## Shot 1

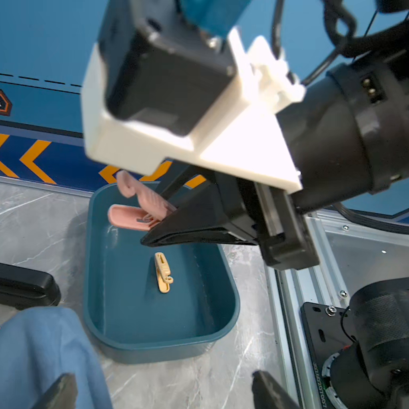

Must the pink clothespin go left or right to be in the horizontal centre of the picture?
right
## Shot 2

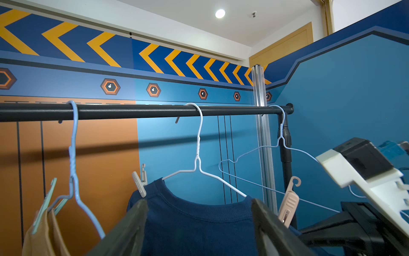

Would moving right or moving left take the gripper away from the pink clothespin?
left
